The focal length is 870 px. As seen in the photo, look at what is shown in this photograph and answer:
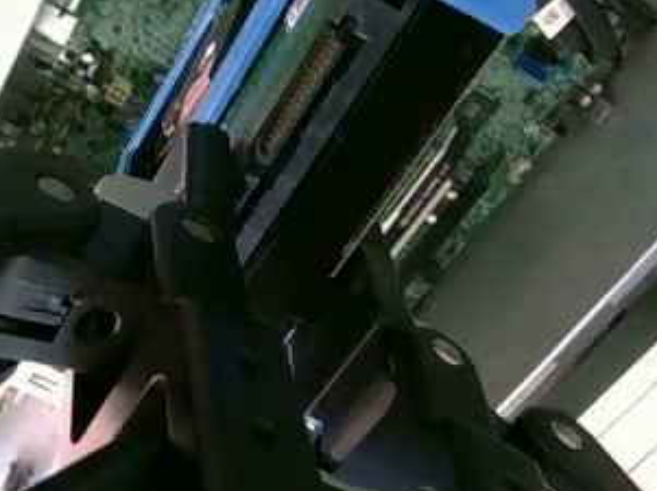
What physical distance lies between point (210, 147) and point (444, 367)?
0.168 ft

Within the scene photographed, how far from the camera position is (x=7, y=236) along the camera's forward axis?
0.095 meters

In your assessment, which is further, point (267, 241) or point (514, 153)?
point (514, 153)

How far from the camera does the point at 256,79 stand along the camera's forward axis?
15.2 cm

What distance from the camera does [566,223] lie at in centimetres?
42.7

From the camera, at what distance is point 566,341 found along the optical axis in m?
0.350

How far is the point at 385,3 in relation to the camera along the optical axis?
5.09 inches

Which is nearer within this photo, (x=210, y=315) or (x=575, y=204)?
(x=210, y=315)

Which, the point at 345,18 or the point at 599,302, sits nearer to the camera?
the point at 345,18

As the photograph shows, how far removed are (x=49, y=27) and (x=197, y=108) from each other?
0.288m

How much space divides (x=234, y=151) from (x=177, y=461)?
0.072m

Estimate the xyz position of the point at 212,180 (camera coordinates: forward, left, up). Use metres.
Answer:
(0.131, 0.018, 0.010)

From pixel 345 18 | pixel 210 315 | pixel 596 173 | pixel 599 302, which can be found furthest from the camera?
pixel 596 173

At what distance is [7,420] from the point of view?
543mm

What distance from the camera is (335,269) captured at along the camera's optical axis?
143mm

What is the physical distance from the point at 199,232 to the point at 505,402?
276 millimetres

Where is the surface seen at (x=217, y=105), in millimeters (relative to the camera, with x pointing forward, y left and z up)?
(160, 21, 26)

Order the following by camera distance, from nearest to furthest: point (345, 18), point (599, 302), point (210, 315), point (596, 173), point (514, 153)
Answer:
point (210, 315) < point (345, 18) < point (599, 302) < point (596, 173) < point (514, 153)

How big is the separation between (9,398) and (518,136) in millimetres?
344

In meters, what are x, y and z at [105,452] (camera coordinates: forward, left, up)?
(0.081, 0.022, -0.020)

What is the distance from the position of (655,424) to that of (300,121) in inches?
20.88

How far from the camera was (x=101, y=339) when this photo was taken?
0.356ft

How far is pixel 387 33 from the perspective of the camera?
12.9 centimetres
